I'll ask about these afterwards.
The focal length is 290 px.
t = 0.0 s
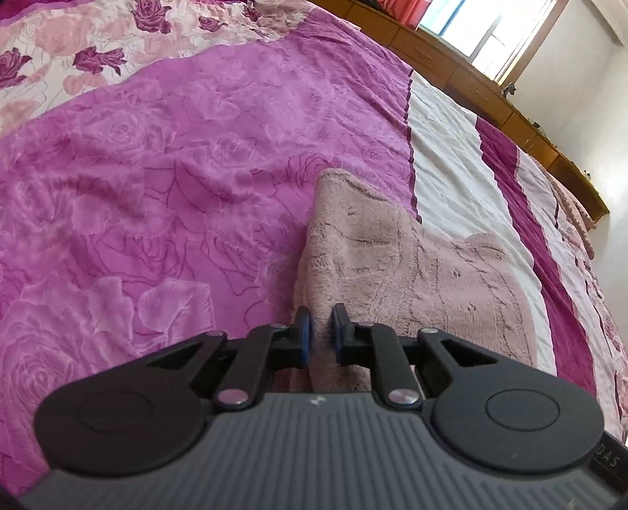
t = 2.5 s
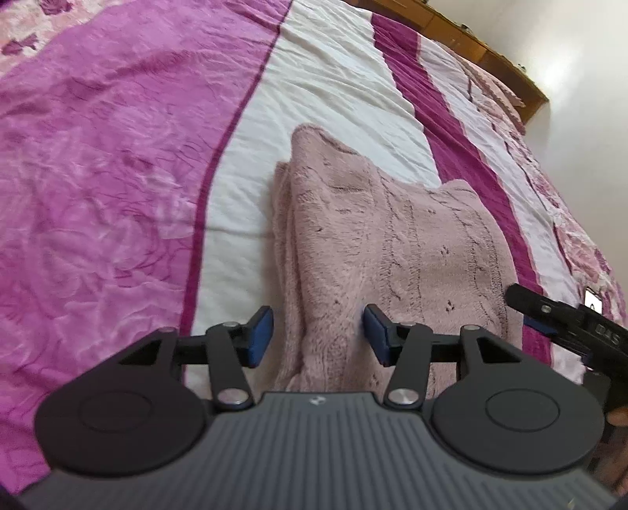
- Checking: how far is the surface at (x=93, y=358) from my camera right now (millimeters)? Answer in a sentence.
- Seen from the camera, the surface at (x=93, y=358) lies at a depth of 123 millimeters.
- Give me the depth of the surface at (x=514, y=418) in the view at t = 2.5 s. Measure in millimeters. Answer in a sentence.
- The image puts the surface at (x=514, y=418) in the view at t = 2.5 s at a depth of 44 millimeters.
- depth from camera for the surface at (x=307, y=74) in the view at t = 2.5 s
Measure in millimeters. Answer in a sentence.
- Measured from the camera, the surface at (x=307, y=74) in the view at t = 2.5 s is 424 millimeters away.
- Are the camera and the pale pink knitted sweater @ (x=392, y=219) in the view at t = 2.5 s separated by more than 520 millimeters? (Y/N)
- N
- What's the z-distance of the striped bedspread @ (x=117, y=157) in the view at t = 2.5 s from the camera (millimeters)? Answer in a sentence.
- Measured from the camera, the striped bedspread @ (x=117, y=157) in the view at t = 2.5 s is 203 millimeters away.
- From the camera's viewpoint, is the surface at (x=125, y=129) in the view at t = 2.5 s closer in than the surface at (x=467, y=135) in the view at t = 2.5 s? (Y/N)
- Y
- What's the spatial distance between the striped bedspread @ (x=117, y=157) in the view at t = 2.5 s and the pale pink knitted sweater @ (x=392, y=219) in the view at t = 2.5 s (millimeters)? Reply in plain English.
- Straight-line distance, the striped bedspread @ (x=117, y=157) in the view at t = 2.5 s to the pale pink knitted sweater @ (x=392, y=219) in the view at t = 2.5 s: 242 millimeters.
